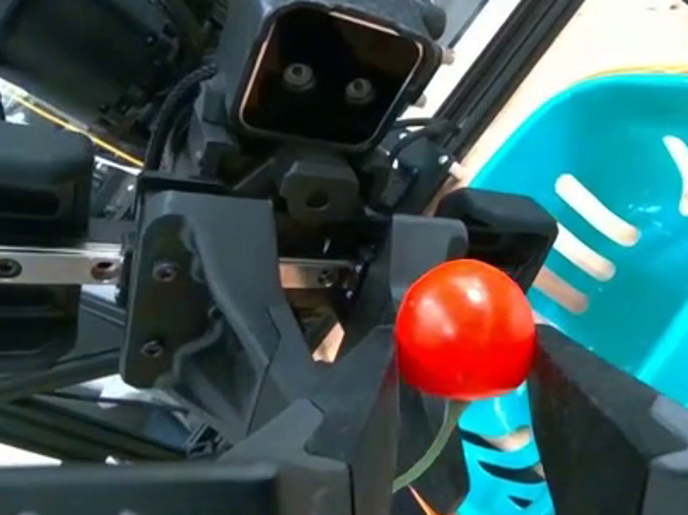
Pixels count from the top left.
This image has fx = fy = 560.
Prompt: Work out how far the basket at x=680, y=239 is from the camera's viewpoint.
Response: about 296 mm

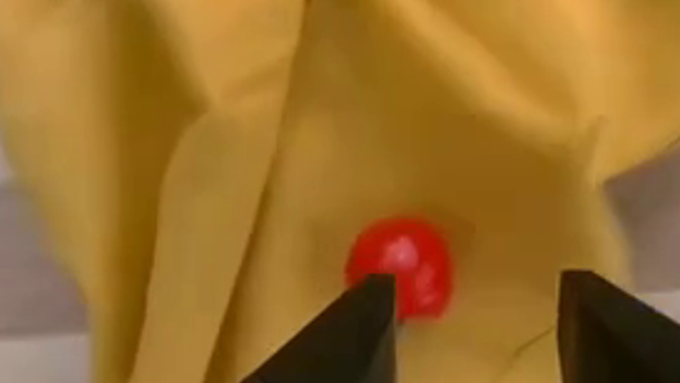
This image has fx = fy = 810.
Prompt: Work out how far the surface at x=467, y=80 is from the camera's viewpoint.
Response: about 168 mm

